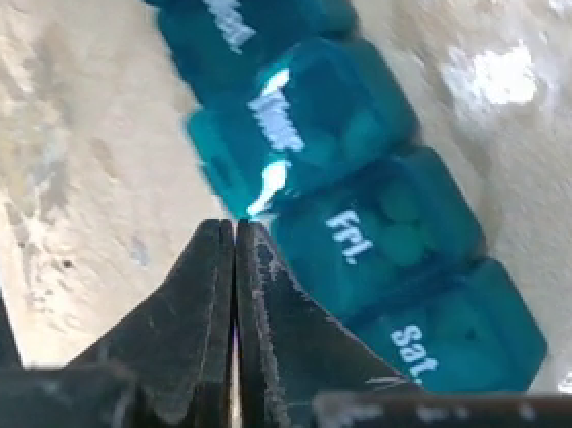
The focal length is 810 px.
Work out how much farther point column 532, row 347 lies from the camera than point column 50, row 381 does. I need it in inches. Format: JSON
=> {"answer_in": 5.7}
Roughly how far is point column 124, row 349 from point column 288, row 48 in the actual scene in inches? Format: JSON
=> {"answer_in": 4.1}
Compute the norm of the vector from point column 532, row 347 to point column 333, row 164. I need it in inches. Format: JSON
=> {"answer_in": 2.3}
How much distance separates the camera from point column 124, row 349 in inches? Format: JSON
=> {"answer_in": 3.4}
